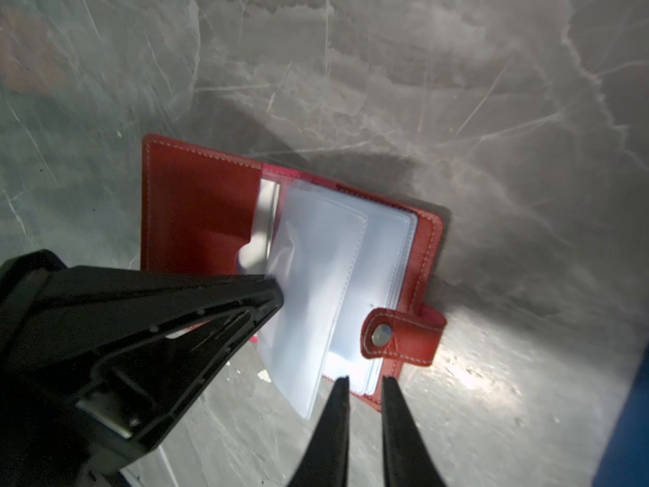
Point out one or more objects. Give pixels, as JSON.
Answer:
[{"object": "wallet", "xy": [200, 211]}]

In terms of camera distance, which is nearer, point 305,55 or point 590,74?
point 590,74

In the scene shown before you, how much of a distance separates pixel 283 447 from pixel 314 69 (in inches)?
8.74

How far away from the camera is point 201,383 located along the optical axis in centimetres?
13.1

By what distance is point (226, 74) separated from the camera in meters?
0.174

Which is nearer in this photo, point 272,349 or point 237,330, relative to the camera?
point 237,330

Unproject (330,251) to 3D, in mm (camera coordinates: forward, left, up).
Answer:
(133, -4, -3)

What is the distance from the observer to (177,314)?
11.0 centimetres

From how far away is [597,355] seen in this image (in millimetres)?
95

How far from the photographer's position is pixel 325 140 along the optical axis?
0.144 metres

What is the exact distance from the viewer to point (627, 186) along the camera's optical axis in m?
0.083

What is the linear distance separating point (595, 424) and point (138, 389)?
7.19 inches

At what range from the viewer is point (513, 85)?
97 millimetres

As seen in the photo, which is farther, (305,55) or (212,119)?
(212,119)

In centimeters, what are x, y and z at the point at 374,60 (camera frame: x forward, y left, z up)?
(12.5, -2.4, 8.2)

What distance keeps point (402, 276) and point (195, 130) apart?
0.165 metres

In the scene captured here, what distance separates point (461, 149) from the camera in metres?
0.110

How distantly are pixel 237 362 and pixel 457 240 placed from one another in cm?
17.1
